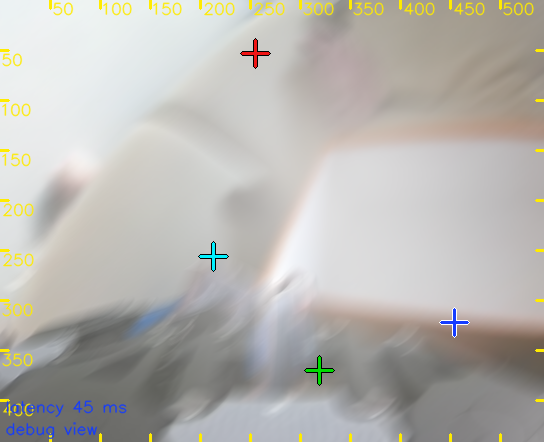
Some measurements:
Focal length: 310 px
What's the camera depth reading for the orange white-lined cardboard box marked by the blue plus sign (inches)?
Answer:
6.6
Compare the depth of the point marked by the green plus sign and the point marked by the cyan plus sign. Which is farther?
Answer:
point marked by the cyan plus sign
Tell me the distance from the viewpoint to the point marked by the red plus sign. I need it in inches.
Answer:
21.8
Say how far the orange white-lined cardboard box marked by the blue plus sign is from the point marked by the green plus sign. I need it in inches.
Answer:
5.3
